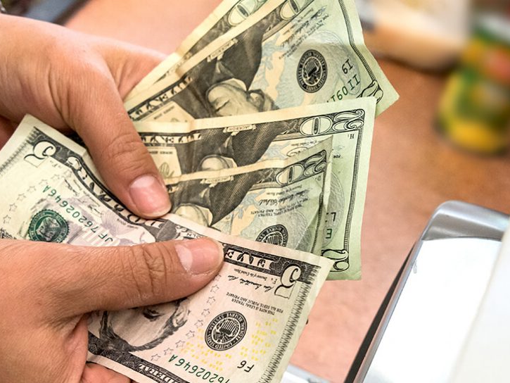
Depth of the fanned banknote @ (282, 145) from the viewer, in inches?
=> 16 in
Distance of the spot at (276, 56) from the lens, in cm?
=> 42 cm
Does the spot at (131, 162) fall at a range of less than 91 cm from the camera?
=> Yes
